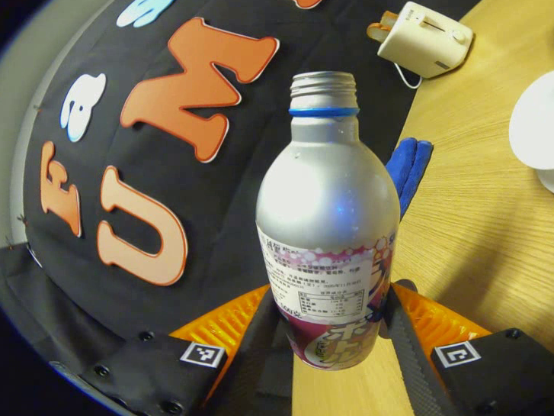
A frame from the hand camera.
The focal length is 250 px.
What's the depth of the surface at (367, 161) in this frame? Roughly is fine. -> About 0.09 meters.
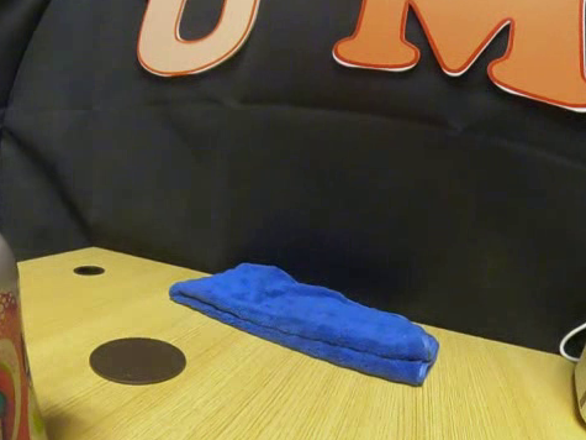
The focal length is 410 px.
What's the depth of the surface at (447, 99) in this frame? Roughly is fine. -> About 0.49 meters.
